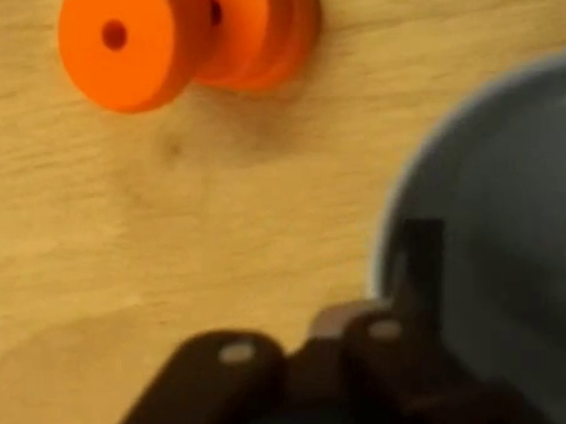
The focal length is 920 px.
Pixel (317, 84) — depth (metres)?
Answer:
0.243 metres.
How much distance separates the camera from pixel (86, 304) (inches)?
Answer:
11.6 inches.
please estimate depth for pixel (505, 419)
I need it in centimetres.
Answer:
9.4 centimetres.
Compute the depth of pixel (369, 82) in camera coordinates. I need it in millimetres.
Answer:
235 millimetres.
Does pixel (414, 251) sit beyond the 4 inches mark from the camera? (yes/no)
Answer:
Yes.
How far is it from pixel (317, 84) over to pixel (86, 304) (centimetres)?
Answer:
10.6 centimetres.
